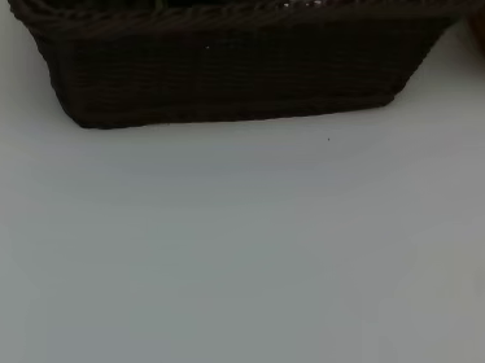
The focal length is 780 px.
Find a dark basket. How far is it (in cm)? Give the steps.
Pixel: (234, 69)
Endpoints: (38, 47), (432, 47)
Apparent size = 432 - 38 = 394 px
Real size ≈ 25.0 cm
Distance = focal length * real size / apparent size = 780 * 25.0 / 394 = 49.5 cm
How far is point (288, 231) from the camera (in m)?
0.498
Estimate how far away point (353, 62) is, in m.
0.509
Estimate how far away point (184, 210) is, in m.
0.503
